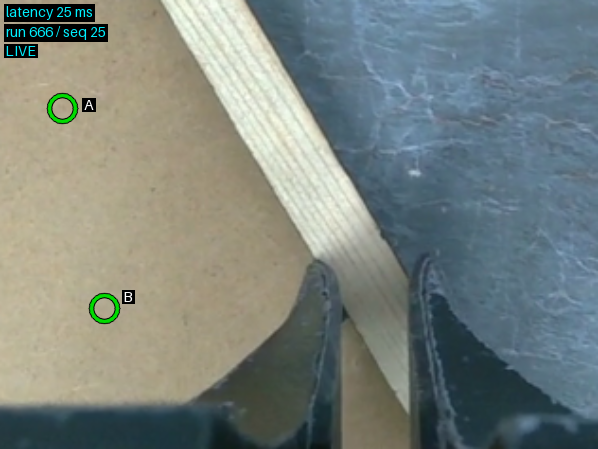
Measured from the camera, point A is 0.158m away.
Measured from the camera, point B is 0.164m away.
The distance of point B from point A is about 0.044m.
